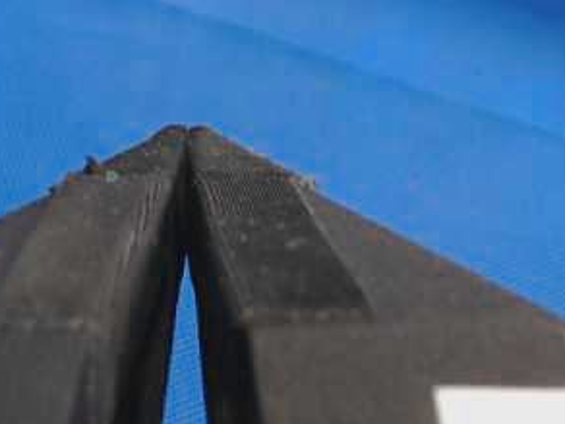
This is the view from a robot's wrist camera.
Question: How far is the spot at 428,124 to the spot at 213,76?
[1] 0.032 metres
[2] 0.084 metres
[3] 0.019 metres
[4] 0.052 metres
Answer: [4]

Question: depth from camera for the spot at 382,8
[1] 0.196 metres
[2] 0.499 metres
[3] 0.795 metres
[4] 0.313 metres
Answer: [4]

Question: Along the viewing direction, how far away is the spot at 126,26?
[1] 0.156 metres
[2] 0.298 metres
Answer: [2]

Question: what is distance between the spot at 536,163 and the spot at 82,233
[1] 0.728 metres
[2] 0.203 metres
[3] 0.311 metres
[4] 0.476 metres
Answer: [2]

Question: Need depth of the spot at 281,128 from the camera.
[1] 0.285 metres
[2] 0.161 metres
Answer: [1]

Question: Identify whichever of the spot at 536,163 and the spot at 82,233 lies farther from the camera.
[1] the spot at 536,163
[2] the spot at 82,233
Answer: [1]

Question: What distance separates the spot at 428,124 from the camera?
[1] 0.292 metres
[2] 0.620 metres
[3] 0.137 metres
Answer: [1]

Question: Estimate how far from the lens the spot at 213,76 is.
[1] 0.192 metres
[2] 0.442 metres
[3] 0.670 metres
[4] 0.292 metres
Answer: [4]

